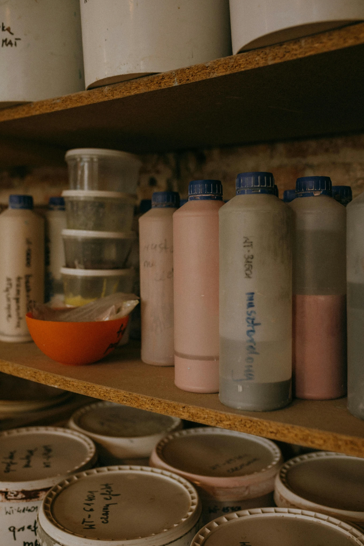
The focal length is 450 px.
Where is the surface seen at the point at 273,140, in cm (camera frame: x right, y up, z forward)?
(24, 34, 118)

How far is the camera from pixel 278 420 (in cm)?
64

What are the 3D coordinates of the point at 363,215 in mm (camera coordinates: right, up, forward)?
(244, 77, 609)

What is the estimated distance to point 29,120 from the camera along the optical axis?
40.1 inches

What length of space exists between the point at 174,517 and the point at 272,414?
34cm

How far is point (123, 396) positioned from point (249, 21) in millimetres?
629

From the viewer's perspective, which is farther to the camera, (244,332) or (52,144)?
(52,144)

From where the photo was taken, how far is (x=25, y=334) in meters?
1.19

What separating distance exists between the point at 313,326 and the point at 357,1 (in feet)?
1.50

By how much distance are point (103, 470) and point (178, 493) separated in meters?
0.21

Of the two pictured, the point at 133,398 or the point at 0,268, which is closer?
the point at 133,398

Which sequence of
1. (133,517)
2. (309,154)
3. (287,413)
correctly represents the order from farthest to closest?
(309,154) → (133,517) → (287,413)

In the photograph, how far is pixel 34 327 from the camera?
0.98 meters

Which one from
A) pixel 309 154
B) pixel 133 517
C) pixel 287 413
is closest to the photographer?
pixel 287 413

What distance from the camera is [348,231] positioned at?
0.64 meters

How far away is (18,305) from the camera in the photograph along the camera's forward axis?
120 centimetres

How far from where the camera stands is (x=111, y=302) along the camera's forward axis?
1050 mm

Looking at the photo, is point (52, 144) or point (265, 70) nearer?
point (265, 70)

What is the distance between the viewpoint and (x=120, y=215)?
115cm

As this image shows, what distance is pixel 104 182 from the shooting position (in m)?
1.16

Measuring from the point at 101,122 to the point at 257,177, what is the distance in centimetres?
49

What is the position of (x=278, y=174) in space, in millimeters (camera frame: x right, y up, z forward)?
(250, 255, 1174)

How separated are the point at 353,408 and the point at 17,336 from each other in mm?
869
